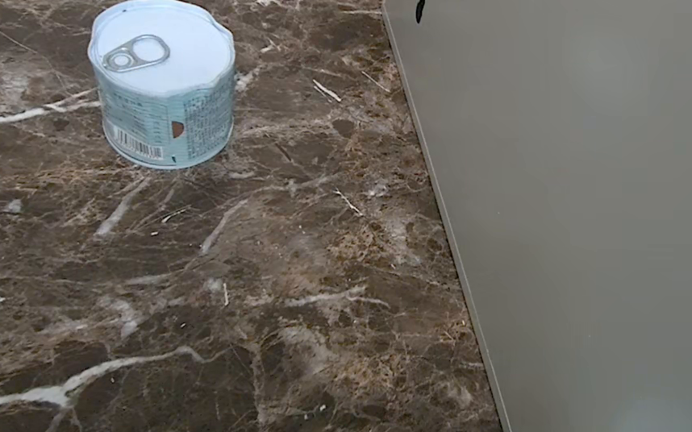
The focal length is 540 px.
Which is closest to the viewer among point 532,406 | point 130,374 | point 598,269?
point 598,269

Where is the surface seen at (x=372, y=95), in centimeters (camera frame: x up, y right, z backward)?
(8.9, 2.3, -42.6)

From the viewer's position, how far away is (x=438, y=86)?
369mm

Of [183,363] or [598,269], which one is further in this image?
[183,363]

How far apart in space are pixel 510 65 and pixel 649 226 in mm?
122

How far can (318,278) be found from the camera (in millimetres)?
341

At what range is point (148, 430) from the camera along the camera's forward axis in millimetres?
290

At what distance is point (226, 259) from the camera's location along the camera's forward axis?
1.113 ft

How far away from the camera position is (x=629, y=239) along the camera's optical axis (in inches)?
7.78

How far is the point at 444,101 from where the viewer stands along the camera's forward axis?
0.359 m

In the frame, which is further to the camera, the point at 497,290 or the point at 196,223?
the point at 196,223

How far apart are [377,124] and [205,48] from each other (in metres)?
0.133

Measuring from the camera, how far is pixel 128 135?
34.7 centimetres

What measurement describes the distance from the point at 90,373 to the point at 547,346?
22.1 centimetres

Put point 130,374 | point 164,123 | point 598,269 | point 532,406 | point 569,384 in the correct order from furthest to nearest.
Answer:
point 164,123
point 130,374
point 532,406
point 569,384
point 598,269

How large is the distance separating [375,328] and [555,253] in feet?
0.405

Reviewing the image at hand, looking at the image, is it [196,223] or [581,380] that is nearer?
[581,380]

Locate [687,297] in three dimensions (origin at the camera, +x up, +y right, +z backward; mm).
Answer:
(-27, 119, -172)

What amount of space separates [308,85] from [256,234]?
12.6cm

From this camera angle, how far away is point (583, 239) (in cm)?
22.6

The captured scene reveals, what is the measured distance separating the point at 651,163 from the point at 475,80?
0.148 meters

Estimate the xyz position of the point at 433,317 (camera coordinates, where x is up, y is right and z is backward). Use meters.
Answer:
(-0.059, 0.056, -0.339)

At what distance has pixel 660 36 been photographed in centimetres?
17.3
